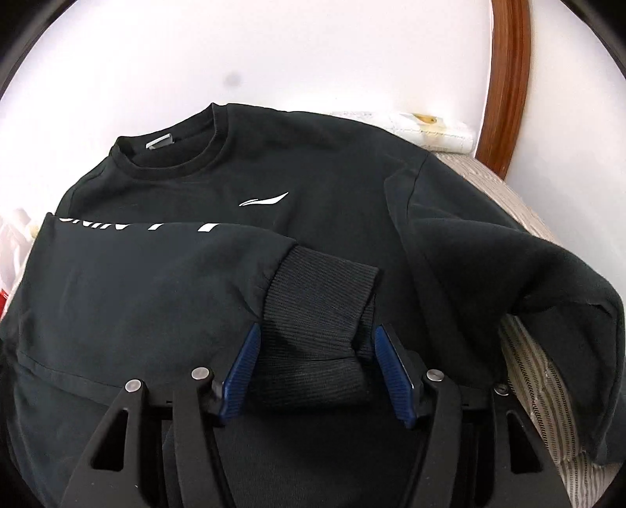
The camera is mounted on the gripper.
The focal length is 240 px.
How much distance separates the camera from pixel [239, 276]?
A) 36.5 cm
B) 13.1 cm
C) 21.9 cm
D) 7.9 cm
B)

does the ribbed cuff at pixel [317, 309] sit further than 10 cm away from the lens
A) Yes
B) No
A)

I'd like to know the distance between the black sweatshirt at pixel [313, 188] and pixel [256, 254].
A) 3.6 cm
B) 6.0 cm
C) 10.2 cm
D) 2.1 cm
C)

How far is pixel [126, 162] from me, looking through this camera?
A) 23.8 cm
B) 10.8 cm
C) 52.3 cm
A)

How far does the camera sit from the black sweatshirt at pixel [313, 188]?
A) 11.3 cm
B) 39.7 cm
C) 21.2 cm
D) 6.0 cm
C)

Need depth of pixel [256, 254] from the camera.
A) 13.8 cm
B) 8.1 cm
A)

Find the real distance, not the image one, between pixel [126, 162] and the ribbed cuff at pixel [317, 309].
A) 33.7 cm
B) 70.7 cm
A)

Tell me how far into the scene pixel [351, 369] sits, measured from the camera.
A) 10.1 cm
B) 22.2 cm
A)

